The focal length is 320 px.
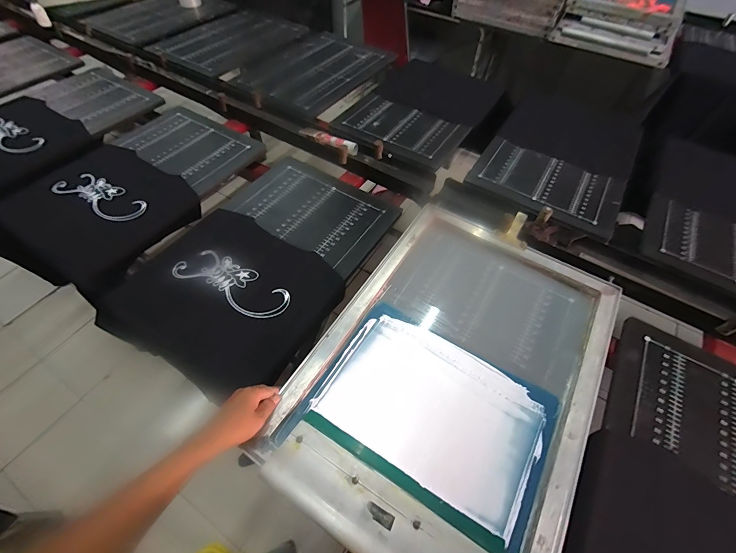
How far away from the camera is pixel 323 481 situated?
1.528 ft

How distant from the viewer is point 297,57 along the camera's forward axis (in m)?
1.256

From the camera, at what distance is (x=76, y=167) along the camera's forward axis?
875 mm

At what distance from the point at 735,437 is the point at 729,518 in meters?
0.136

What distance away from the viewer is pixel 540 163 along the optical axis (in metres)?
0.943

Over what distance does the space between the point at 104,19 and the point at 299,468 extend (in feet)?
6.733

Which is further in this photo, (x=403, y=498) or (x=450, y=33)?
(x=450, y=33)

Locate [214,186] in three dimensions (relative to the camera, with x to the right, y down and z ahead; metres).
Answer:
(-0.409, -0.239, 0.859)

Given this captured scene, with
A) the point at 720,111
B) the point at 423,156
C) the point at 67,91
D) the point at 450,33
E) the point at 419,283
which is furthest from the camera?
the point at 450,33

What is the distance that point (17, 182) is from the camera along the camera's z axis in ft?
2.744

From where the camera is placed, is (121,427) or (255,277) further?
(121,427)

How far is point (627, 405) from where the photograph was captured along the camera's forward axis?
0.580 meters

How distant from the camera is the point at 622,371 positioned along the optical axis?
0.607 metres

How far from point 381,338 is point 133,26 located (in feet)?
5.694

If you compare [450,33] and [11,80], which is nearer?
[11,80]

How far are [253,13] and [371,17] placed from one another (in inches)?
26.83

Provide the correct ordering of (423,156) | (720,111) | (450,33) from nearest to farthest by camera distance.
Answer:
1. (423,156)
2. (720,111)
3. (450,33)

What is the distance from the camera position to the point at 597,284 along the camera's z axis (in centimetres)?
68.9

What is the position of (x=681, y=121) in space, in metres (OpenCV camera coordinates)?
(1.324, -0.655, 1.362)

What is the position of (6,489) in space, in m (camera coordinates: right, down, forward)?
(-1.271, 0.748, 1.132)

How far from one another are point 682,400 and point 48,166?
5.137ft

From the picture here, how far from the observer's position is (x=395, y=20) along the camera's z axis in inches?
71.53

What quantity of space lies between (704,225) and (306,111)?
1.164 meters
